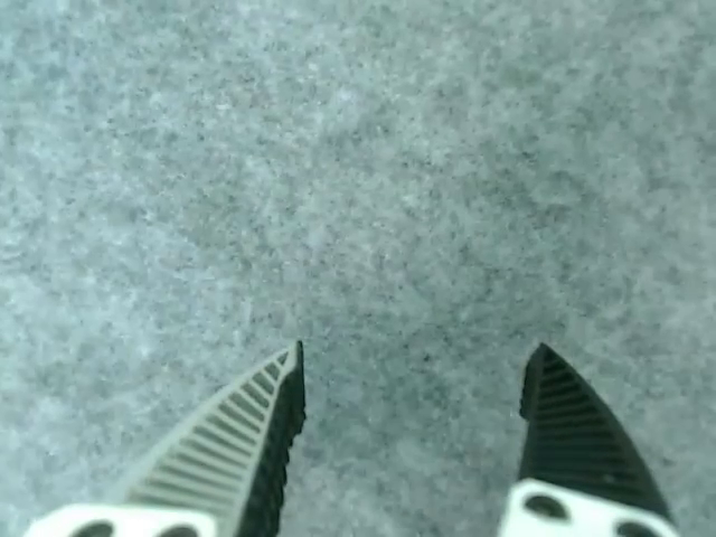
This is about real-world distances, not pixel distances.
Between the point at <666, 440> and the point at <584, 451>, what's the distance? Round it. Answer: Just about 0.09 m.
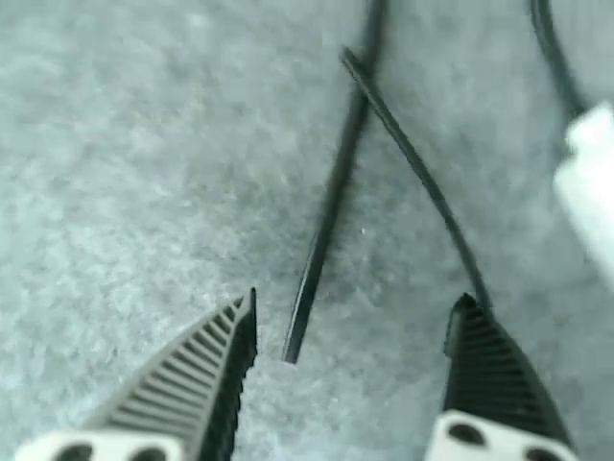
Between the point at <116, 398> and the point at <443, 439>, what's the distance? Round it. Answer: Just about 0.06 m.
